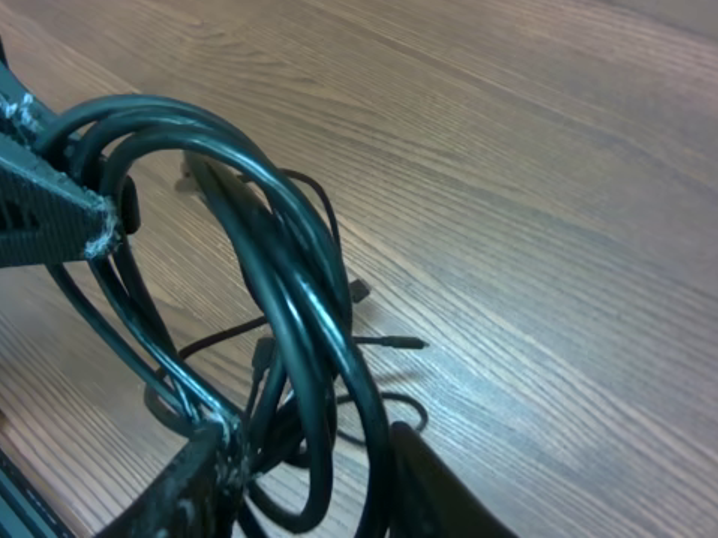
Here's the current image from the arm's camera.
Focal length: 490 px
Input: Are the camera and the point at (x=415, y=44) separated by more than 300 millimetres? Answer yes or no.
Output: yes
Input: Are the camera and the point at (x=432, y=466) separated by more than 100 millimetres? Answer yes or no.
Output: no
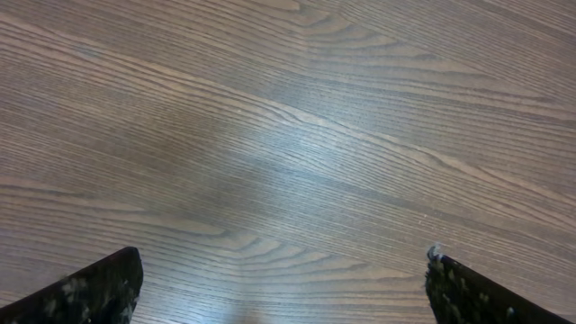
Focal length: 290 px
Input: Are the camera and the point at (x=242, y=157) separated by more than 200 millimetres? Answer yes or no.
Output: yes
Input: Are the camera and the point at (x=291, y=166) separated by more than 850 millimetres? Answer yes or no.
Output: no
